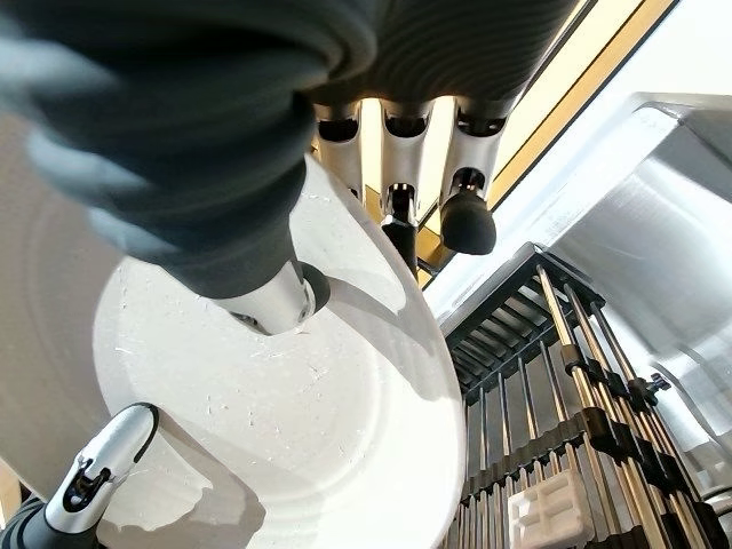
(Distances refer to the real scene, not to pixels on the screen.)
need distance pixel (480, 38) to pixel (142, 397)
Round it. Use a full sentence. distance from pixel (480, 38) to pixel (142, 397) is roughly 19 cm
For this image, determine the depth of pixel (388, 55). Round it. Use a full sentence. The distance between the camera and pixel (388, 55) comes out to 7 cm.
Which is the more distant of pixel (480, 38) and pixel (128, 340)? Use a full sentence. Out of pixel (480, 38) and pixel (128, 340), the one further from the camera is pixel (128, 340).
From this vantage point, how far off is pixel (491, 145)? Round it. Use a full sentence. The camera is separated from pixel (491, 145) by 12 cm.
